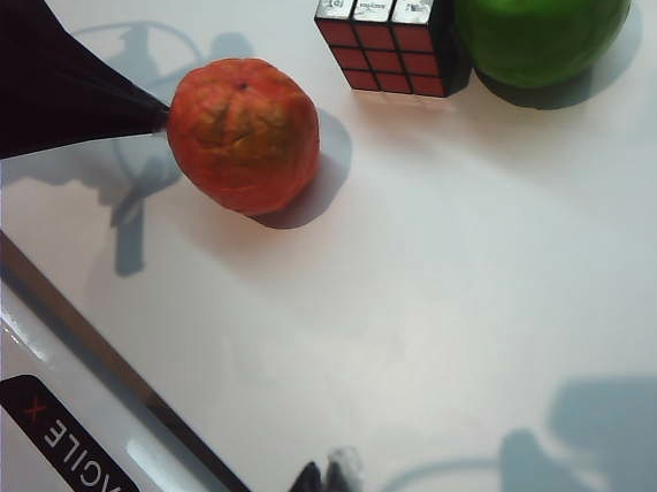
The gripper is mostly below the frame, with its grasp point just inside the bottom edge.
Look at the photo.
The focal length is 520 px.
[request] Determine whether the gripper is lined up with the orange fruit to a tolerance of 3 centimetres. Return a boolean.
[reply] false
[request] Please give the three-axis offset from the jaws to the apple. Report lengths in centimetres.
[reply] right by 7.3 centimetres, up by 5.1 centimetres and forward by 17.2 centimetres
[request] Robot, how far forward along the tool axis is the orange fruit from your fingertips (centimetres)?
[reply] about 16.6 centimetres
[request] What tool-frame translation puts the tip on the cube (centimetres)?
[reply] right by 1.3 centimetres, up by 4.1 centimetres and forward by 20.7 centimetres
